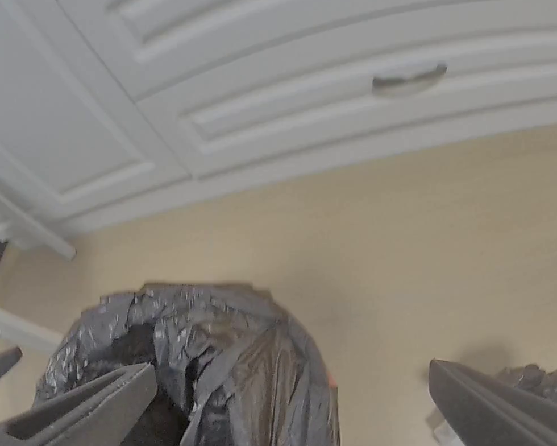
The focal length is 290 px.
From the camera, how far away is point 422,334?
34.7cm

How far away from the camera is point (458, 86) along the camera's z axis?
1.234ft

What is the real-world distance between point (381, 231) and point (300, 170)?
0.634ft

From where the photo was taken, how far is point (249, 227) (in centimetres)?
54.5

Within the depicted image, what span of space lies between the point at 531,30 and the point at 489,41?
72 mm

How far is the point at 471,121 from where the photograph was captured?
438mm

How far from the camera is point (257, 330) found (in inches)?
7.05

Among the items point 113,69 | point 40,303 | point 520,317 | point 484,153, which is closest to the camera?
point 520,317

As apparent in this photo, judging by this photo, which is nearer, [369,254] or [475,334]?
[475,334]

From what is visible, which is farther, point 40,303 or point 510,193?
point 40,303

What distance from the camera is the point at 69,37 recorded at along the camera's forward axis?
0.31 meters

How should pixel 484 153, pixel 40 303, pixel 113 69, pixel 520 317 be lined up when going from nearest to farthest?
pixel 520 317 → pixel 113 69 → pixel 484 153 → pixel 40 303

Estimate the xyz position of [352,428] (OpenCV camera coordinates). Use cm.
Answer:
(9.1, 25.8, 31.8)

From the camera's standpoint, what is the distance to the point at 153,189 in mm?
593

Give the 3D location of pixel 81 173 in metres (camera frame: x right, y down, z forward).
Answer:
(-0.404, -0.100, 0.534)

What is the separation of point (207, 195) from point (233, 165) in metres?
0.12

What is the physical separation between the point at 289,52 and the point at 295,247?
0.30 meters

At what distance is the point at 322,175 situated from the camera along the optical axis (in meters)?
0.55

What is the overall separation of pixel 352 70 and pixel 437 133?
0.687ft

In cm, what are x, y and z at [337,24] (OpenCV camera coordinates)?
(7.2, -24.5, 31.7)

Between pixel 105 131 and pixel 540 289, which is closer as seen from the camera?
pixel 540 289

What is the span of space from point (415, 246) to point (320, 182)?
0.686 ft

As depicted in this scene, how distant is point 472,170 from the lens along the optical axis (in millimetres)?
441
